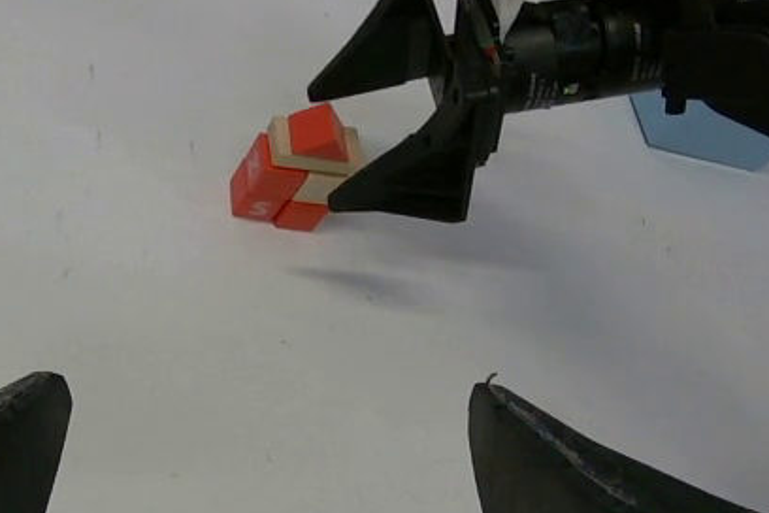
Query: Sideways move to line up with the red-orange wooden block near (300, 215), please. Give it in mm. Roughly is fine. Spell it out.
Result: eight millimetres right
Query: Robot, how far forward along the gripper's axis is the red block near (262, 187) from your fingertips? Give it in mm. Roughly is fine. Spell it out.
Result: two hundred eighty millimetres
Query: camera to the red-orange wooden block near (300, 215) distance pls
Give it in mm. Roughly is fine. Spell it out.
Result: five hundred three millimetres
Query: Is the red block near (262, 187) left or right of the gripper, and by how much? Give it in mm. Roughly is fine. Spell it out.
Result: sixteen millimetres left
